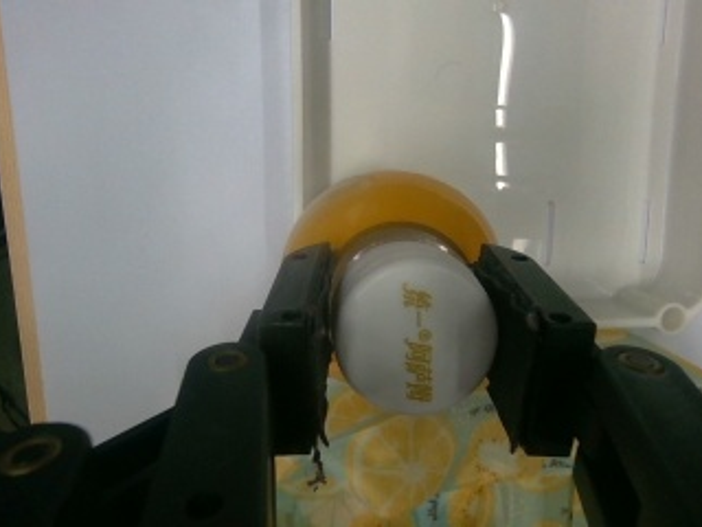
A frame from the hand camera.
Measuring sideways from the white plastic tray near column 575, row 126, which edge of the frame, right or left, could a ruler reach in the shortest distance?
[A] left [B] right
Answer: [B]
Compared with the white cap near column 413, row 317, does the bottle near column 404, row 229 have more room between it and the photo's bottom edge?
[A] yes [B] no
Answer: [A]
